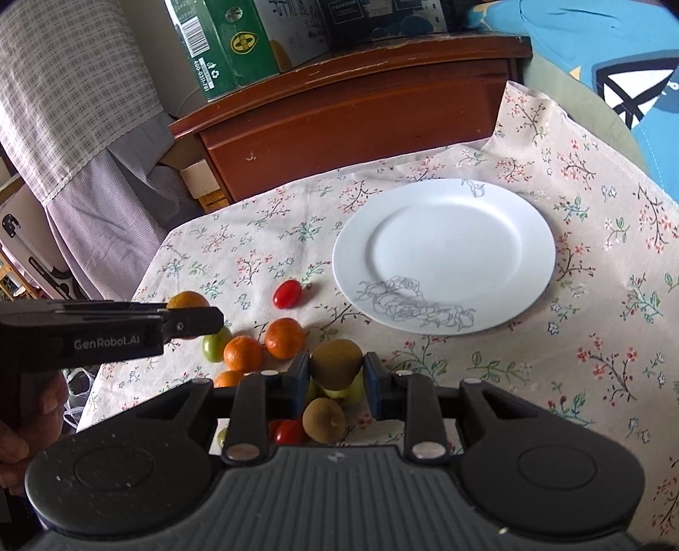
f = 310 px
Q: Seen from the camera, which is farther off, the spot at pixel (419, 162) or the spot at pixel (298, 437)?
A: The spot at pixel (419, 162)
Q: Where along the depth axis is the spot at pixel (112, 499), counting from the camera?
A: Roughly 35 millimeters
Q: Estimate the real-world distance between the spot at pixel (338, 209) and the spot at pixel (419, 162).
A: Roughly 135 millimeters
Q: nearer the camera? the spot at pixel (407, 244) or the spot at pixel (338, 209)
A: The spot at pixel (407, 244)
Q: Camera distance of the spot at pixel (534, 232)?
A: Roughly 244 millimeters
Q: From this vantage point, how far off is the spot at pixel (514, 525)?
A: Roughly 33 millimeters
